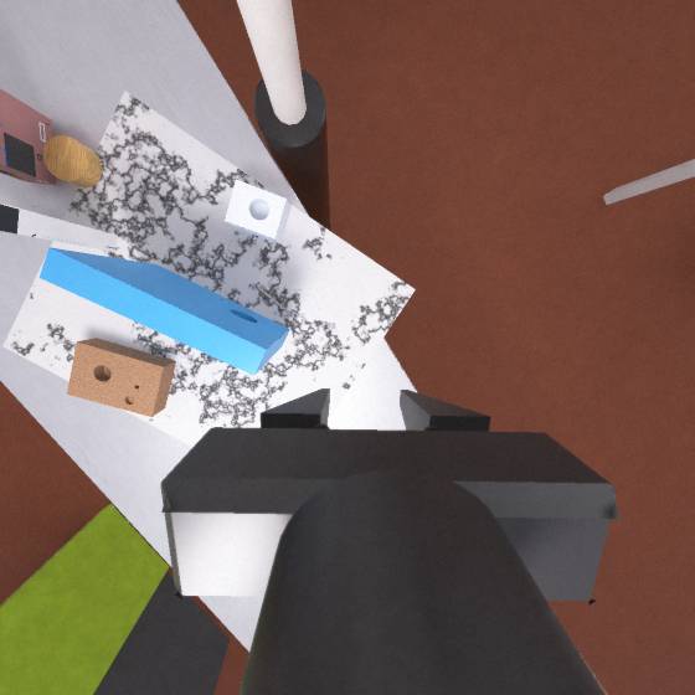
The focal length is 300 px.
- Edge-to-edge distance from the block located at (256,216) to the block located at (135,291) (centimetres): 9
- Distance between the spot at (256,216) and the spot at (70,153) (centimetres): 23
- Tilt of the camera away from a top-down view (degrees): 11
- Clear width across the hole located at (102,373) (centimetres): 2
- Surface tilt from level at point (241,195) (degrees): 0
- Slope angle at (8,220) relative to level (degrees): 90
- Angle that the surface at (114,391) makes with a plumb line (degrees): 90
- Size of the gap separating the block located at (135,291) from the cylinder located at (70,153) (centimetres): 12
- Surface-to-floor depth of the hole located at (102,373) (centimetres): 2
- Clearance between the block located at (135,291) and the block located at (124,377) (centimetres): 9
